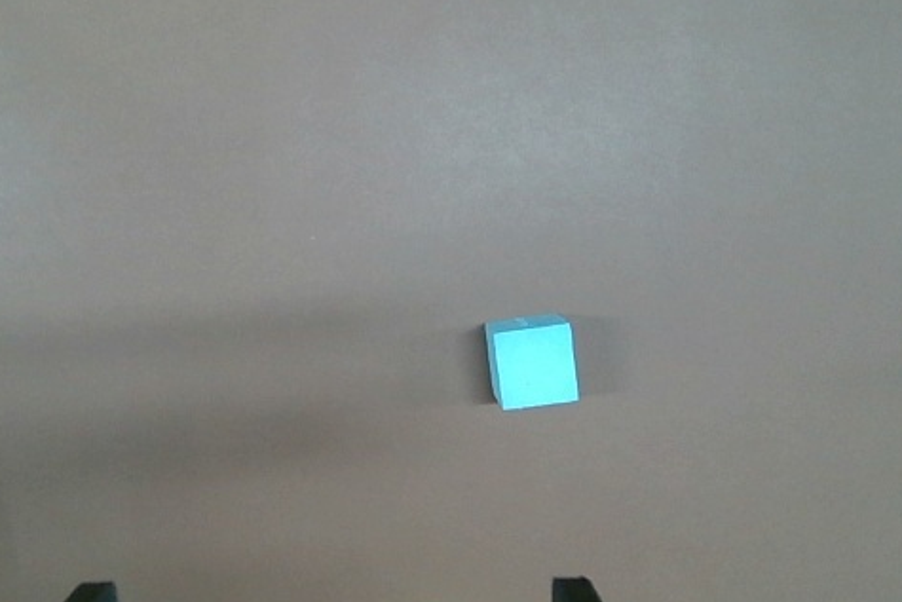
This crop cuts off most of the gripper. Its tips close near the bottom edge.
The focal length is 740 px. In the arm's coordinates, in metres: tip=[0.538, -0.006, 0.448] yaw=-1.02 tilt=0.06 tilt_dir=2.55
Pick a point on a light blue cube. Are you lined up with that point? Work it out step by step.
Light blue cube: at (530, 352)
Where the gripper would land: (397, 313)
Offset right in the image ≈ 0.101 m
Offset up in the image ≈ -0.023 m
Image right, in the arm's axes = (cos(yaw), sin(yaw)) = (cos(-1.02), sin(-1.02)) = (0.523, -0.852)
Image up, in the arm's axes = (-sin(yaw), cos(yaw)) = (0.852, 0.523)
Move = offset right · image right + offset up · image up = 0.101 · (0.523, -0.852) + (-0.023) · (0.852, 0.523) = (0.033, -0.098) m
New position = tip + move = (0.538, -0.006) + (0.033, -0.098) = (0.571, -0.104) m
Length of the move = √(0.033² + (-0.098)²) = 0.103 m
Lined up (within 0.02 m)? 0.103 ≥ 0.02, so no
